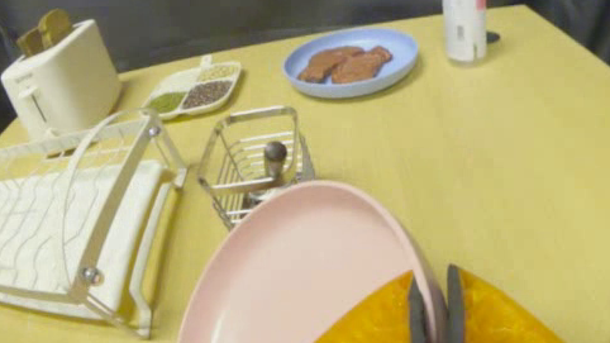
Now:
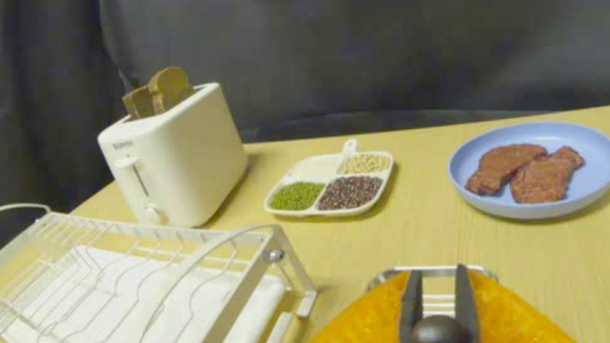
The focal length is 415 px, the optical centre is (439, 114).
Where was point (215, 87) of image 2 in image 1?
[91, 23]
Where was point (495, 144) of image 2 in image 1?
[322, 48]
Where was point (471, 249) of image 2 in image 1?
[300, 124]
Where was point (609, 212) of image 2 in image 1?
[408, 91]
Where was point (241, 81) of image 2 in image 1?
[109, 19]
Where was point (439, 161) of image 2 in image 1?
[277, 63]
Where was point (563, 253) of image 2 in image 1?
[367, 121]
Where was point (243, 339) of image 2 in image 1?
[134, 211]
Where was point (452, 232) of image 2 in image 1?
[285, 113]
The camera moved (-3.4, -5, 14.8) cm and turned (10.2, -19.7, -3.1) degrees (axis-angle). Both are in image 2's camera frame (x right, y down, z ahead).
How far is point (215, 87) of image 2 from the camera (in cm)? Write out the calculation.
Same point in image 1: (91, 23)
Lens distortion: too large to triangulate
Depth by eye: about 59.8 cm
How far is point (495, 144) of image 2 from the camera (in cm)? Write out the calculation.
Same point in image 1: (322, 48)
Lens distortion: too large to triangulate
Depth by eye: about 57.9 cm
